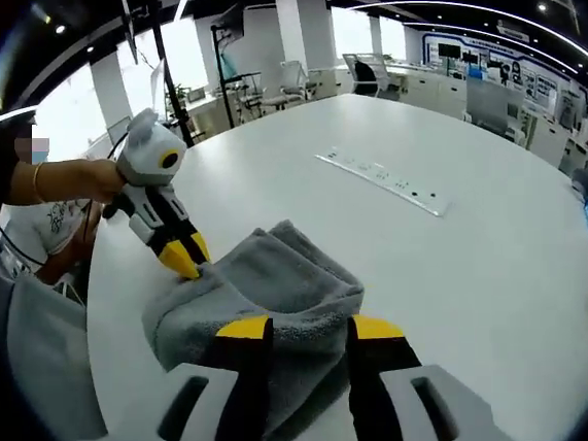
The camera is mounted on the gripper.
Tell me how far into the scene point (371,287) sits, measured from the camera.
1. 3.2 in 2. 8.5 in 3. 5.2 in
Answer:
2
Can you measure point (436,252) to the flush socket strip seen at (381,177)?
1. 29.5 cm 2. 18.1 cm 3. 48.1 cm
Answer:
2
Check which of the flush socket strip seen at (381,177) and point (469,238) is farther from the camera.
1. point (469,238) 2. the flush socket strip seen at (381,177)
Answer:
2
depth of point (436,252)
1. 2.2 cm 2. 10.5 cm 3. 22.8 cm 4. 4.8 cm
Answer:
3
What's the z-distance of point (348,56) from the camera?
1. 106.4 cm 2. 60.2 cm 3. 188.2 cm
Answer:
3
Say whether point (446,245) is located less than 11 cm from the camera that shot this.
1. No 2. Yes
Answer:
1
